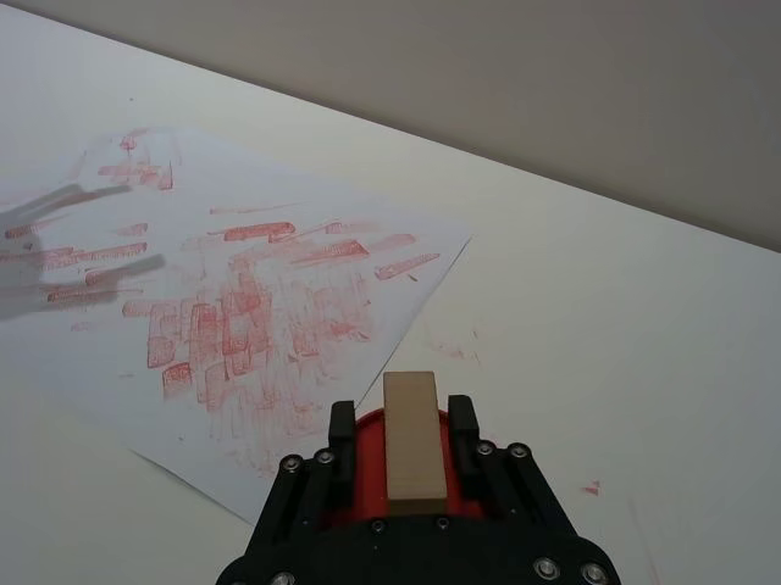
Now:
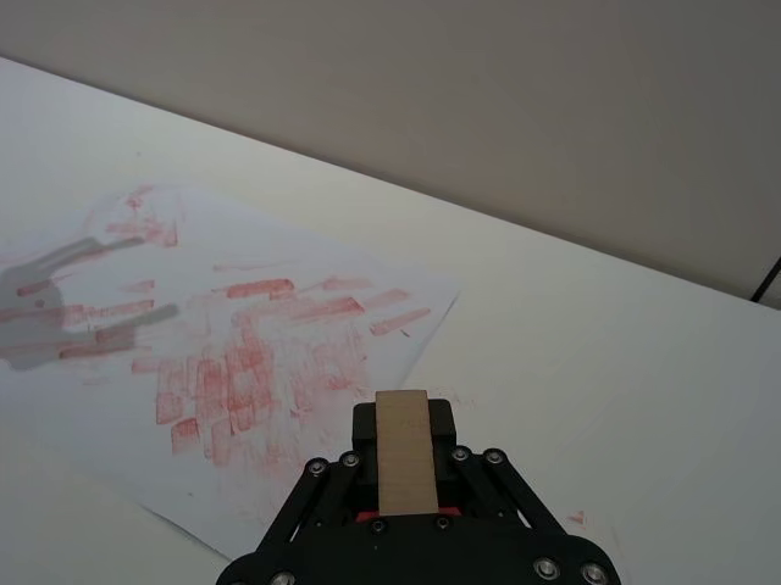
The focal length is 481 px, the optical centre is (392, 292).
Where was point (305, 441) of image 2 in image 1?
[304, 387]
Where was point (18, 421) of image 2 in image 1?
[4, 363]
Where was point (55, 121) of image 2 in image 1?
[46, 64]
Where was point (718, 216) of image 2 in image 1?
[753, 156]
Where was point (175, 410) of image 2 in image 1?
[167, 354]
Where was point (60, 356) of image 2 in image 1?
[49, 299]
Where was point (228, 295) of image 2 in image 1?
[225, 238]
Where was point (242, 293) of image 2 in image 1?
[239, 236]
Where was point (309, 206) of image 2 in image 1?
[311, 150]
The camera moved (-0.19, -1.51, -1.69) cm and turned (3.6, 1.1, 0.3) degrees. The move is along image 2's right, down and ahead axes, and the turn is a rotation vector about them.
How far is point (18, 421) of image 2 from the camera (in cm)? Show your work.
In image 1: (4, 363)
Lens distortion: small
With the camera's turn undone = (4, 363) rotated by (-3.6, -1.1, -0.3) degrees = (-16, 398)
Disparity in x = -16 − 18 = -34 px
Pixels from centre = -16 − 392 = -408 px
Depth = (focal length × move right − pixels from centre × move ahead) ÷ disparity = (481 × (-0.19) − (-408) × (-1.69)) ÷ (-34) = (-91.39 − 689.52) ÷ (-34) = -780.91 ÷ (-34) = 23.0 cm
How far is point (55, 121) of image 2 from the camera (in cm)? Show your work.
In image 1: (46, 64)
Lens distortion: small
With the camera's turn undone = (46, 64) rotated by (-3.6, -1.1, -0.3) degrees = (40, 99)
Disparity in y = 99 − 121 = -22 px
Pixels from centre = 99 − 292 = -193 px
Depth = (focal length × move down − pixels from centre × move ahead) ÷ disparity = (481 × (-1.51) − (-193) × (-1.69)) ÷ (-22) = (-726.31 − 326.17) ÷ (-22) = -1052.48 ÷ (-22) = 47.8 cm
